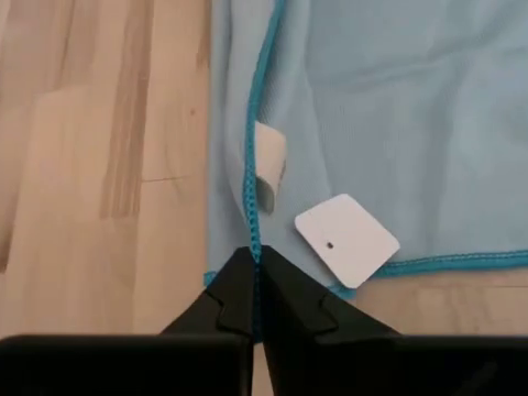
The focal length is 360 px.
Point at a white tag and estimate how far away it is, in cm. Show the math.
Location: (353, 243)
Edges: (320, 204), (376, 269)
Size in the image = sqrt((376 - 320)**2 + (269 - 204)**2) = 86 px
Actual size ~ 4.0 cm
Distance from the camera = focal length * actual size / size in the image = 360 * 4.0 / 86 = 16.7 cm
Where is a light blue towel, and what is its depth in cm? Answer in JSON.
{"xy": [409, 91], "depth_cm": 18.4}
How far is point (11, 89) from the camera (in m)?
0.28
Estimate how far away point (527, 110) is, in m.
0.17
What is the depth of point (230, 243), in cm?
18.6
